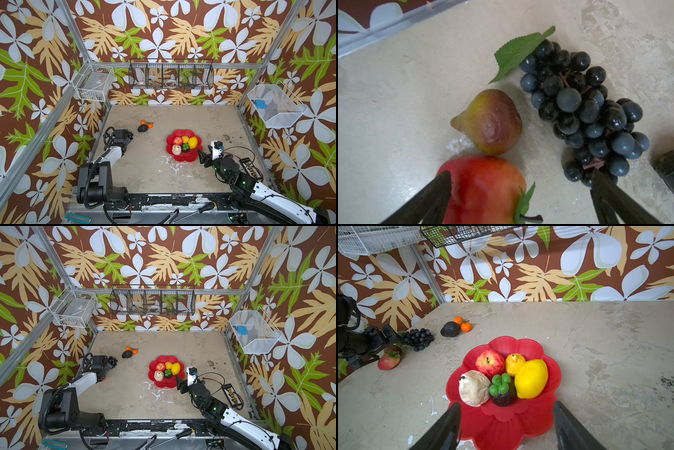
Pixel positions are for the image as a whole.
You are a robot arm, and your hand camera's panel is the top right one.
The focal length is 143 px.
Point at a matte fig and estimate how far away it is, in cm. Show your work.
Pixel: (487, 122)
Opposite edges: (471, 102), (514, 145)
Apparent span = √((514 - 471)² + (145 - 102)²) = 61 px
True span ≈ 4.5 cm
Distance = focal length · true span / apparent span = 143 · 4.5 / 61 = 10.5 cm
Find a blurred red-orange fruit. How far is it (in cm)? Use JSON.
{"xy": [483, 191], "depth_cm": 9.5}
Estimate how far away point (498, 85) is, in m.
0.157
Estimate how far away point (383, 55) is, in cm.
14.0
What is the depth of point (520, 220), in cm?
9.7
